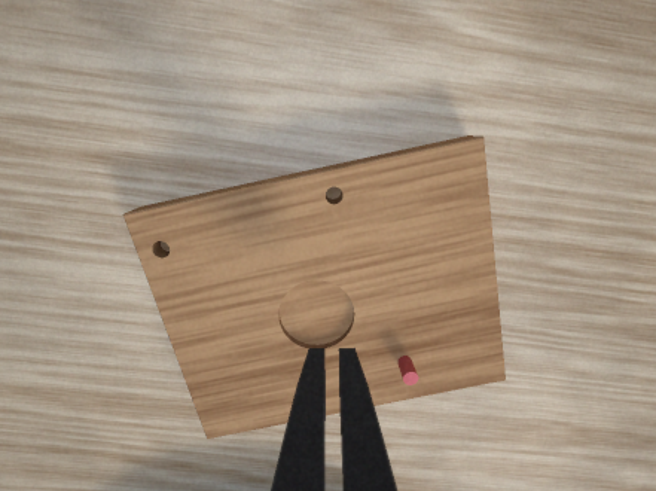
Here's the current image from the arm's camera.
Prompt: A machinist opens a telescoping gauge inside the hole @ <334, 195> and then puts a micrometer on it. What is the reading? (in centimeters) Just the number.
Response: 0.6

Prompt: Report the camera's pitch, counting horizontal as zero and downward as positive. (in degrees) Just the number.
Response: 74

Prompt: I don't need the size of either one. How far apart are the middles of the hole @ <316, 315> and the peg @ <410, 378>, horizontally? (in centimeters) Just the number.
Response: 4.0

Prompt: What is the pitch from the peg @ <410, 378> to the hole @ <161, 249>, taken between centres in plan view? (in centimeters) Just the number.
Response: 10.0

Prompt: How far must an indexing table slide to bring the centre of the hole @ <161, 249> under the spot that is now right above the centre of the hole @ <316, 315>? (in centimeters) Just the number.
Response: 6.0

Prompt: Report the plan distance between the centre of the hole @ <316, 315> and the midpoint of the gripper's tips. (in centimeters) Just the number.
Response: 0.5

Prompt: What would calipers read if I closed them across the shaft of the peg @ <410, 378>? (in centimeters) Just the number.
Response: 0.6

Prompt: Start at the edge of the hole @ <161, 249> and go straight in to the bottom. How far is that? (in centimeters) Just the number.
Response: 0.7

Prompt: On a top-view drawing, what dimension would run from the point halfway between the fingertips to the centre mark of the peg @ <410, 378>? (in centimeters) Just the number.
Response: 3.5

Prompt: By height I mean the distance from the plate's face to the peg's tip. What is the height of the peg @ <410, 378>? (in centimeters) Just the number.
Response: 1.1

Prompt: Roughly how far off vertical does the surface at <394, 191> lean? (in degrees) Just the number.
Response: 90

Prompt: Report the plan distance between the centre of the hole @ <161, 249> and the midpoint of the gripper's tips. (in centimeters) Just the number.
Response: 6.5

